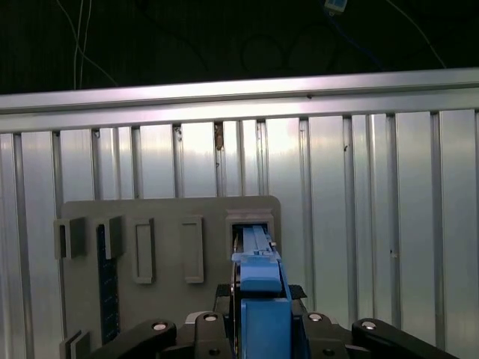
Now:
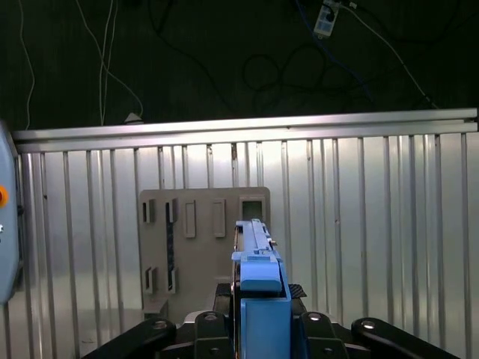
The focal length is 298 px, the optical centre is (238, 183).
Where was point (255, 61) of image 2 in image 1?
[255, 43]
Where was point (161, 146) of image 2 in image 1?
[97, 128]
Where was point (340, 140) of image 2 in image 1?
[399, 116]
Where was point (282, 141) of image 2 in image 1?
[300, 119]
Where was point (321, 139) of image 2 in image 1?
[367, 115]
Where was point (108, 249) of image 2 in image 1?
[12, 299]
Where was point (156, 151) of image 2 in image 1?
[88, 136]
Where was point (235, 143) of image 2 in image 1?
[221, 121]
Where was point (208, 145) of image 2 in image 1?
[175, 125]
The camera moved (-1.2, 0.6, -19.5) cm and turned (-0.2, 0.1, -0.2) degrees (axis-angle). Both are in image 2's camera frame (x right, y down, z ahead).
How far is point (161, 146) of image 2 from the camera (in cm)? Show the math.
In image 1: (97, 128)
Lens distortion: small
Corrected for the turn = (97, 128) rotated by (0.2, -0.1, 0.2) degrees = (96, 126)
Disparity in x = 96 − 161 = -65 px
Pixels from centre = 96 − 238 = -142 px
Depth = (focal length × move right − pixels from centre × move ahead) ÷ disparity = (298 × (-1.2) − (-142) × (-19.5)) ÷ (-65) = (-357.6 − 2769) ÷ (-65) = -3126.6 ÷ (-65) = 48.1 cm
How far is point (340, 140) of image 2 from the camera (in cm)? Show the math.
In image 1: (399, 116)
Lens distortion: small
Corrected for the turn = (399, 116) rotated by (0.2, -0.1, 0.2) degrees = (399, 116)
Disparity in x = 399 − 340 = 59 px
Pixels from centre = 399 − 238 = 161 px
Depth = (focal length × move right − pixels from centre × move ahead) ÷ disparity = (298 × (-1.2) − 161 × (-19.5)) ÷ 59 = (-357.6 − (-3139.5)) ÷ 59 = 2781.9 ÷ 59 = 47.2 cm
